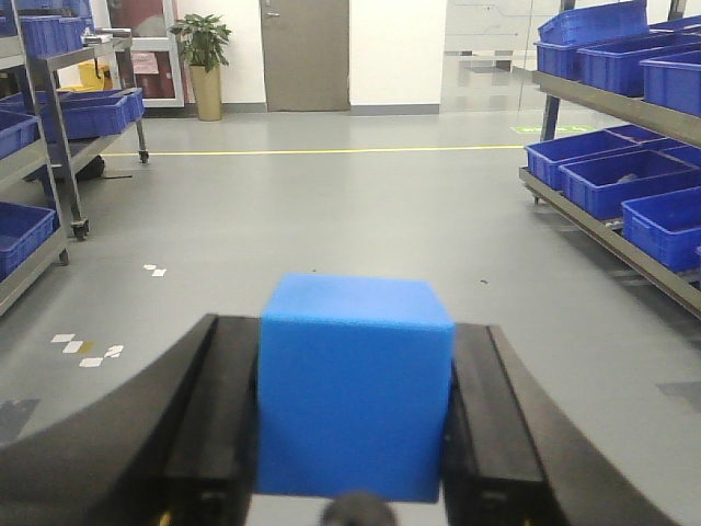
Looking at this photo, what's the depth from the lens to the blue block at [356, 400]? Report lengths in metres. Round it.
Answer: 0.09
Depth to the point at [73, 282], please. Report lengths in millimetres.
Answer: 2247
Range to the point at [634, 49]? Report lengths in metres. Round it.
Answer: 2.30
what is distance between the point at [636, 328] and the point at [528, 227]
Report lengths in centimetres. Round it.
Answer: 86
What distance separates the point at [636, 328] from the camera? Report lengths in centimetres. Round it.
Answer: 189
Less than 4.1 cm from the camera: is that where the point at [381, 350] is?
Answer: Nope.
